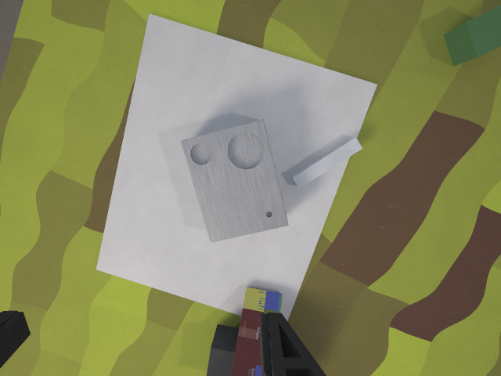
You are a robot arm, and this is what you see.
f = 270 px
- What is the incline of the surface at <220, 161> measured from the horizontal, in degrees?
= 0
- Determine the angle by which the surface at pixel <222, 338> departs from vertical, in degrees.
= 0
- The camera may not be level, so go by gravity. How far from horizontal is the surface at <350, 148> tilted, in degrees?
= 0
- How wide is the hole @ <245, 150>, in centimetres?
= 4
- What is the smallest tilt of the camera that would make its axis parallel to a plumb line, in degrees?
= 11
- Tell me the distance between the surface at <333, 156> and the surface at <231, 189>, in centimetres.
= 12
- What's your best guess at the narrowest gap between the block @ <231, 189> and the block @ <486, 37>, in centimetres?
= 20
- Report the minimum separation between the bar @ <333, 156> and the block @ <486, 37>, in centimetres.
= 12
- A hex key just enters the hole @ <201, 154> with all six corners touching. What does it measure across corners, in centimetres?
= 2
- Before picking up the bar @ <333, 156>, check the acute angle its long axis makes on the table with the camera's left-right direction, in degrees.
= 34
